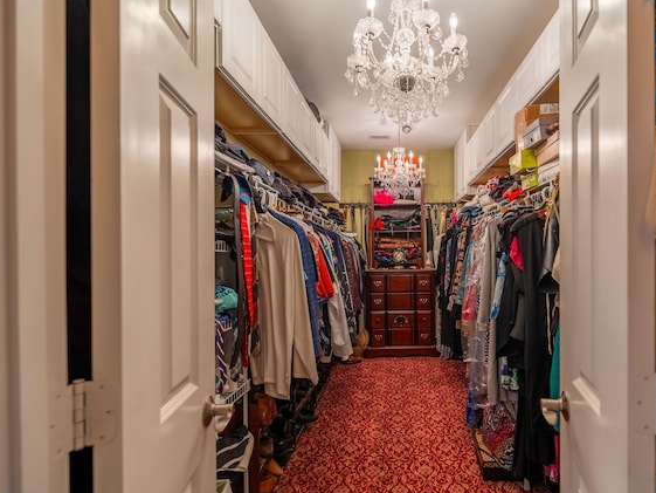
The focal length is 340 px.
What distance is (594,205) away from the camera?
0.65 meters

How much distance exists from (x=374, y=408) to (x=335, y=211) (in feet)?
7.17

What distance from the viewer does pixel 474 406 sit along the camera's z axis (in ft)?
6.58

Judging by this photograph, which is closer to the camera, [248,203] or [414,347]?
[248,203]

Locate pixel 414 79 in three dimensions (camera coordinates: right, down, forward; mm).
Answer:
(509, -975, 1953)

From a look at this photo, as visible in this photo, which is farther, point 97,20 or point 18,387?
point 97,20

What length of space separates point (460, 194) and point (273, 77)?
2802mm

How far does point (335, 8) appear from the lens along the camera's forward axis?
6.55ft

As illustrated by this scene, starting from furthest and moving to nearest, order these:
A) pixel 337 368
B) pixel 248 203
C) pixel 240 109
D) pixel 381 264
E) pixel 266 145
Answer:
1. pixel 381 264
2. pixel 337 368
3. pixel 266 145
4. pixel 240 109
5. pixel 248 203

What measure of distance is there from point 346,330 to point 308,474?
0.79 metres

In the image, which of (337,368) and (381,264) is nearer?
(337,368)

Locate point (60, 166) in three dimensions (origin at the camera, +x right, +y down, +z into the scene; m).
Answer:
(-0.35, -0.11, 0.47)

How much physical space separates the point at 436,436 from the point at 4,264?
2369 mm

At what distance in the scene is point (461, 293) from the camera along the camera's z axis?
2540 millimetres

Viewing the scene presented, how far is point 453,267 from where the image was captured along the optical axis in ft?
9.58

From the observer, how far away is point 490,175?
335 cm

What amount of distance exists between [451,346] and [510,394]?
1511 mm

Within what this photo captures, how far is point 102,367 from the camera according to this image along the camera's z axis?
19.2 inches

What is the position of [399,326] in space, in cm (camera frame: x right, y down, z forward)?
(83, 92, 388)

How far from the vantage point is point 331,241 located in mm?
2639

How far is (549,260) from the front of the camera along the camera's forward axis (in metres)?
1.30

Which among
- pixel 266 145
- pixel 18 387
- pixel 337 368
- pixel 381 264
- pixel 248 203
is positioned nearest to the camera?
pixel 18 387

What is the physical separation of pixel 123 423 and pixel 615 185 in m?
0.83
